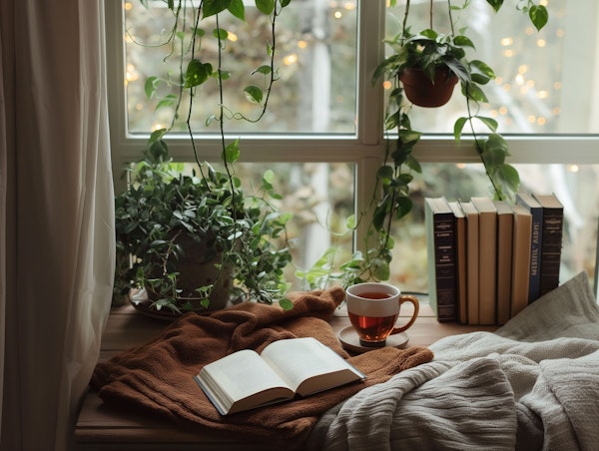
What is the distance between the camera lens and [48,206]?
1.50 meters

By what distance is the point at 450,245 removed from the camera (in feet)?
6.31

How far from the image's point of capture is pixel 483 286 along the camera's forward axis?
1.93 m

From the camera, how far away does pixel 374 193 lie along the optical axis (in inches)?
82.3

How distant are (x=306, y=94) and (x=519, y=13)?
554 millimetres

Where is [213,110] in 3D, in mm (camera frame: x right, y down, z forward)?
(-213, -284, 2084)

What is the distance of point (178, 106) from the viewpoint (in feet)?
6.69

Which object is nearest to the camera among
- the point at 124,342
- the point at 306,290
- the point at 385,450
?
the point at 385,450

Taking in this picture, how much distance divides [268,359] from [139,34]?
89cm

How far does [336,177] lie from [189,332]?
62 cm

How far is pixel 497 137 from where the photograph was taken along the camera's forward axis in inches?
81.2

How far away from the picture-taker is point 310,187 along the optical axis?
2.15 meters

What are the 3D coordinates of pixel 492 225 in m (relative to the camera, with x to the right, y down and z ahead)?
(0.44, 0.00, 1.91)

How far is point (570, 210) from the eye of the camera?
2215 millimetres

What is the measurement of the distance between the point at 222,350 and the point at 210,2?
0.71 meters

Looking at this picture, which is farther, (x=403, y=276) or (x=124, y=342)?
(x=403, y=276)

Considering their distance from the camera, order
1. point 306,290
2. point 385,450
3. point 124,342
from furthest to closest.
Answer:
point 306,290
point 124,342
point 385,450

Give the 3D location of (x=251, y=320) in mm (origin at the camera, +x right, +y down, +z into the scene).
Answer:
(-101, 199, 1763)

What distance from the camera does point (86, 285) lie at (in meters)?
1.54

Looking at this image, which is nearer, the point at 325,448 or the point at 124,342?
the point at 325,448

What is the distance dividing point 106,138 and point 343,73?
69 cm

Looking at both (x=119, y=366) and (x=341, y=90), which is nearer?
(x=119, y=366)

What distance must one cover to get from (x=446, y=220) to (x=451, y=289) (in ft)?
0.53
